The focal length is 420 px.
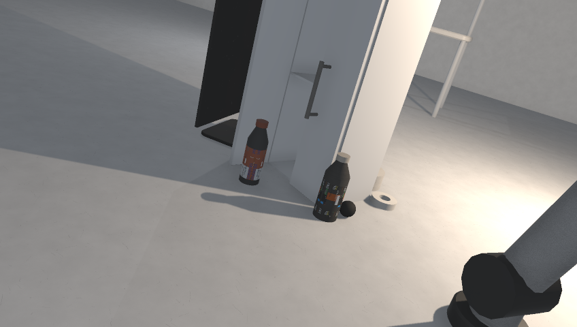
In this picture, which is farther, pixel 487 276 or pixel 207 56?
pixel 207 56

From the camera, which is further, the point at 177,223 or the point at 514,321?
the point at 177,223

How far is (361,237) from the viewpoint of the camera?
93.4cm

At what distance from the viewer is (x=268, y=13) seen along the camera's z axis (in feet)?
3.18

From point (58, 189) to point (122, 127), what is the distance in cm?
37.9

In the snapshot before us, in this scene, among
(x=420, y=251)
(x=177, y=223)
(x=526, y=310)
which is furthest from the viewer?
(x=420, y=251)

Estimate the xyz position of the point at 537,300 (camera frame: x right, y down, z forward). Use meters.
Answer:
(0.392, 0.216, 0.657)

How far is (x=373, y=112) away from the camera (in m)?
0.97

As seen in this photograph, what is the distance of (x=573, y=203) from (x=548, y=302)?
19.2 centimetres

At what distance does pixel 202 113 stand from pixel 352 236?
0.48 meters

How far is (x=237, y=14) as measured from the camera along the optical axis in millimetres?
1038

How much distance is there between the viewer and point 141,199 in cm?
85.3

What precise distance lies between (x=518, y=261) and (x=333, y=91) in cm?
50.7

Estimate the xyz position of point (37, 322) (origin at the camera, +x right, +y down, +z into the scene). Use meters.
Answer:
(-0.322, 0.204, 0.534)

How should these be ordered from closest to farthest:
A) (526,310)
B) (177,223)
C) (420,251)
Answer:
(526,310), (177,223), (420,251)

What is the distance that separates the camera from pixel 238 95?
47.76 inches

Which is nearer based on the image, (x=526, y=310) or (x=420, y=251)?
(x=526, y=310)

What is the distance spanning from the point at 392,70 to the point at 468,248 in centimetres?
46.8

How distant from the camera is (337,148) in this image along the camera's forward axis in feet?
3.14

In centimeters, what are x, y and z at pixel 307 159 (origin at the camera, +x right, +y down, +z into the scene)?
(4.6, -1.1, 103.3)

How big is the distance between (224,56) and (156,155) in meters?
0.30

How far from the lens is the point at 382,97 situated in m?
0.97

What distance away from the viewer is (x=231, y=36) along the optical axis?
1.05 m
